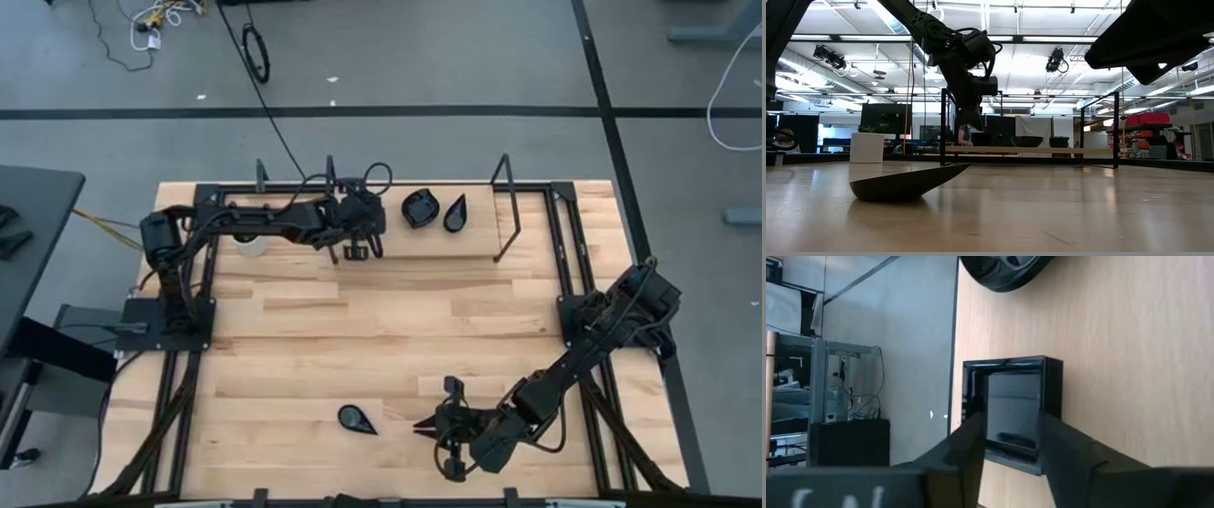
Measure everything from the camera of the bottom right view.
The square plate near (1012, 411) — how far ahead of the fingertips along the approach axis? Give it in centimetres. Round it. 2 cm or so.
